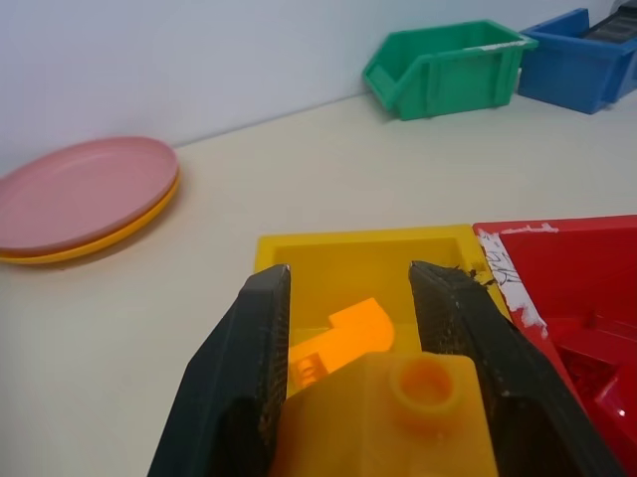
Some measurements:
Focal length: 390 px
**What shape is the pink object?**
The pink object is round and flat, like a plate.

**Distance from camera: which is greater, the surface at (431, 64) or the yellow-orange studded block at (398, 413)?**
Comparing the surface at (431, 64) with the yellow-orange studded block at (398, 413), the object at greater depth is the surface at (431, 64).

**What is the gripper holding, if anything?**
A yellow-orange block with a round stud

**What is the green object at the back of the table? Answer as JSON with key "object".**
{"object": "open-front storage bin"}

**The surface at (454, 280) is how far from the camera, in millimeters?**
The surface at (454, 280) sits 84mm from the camera.

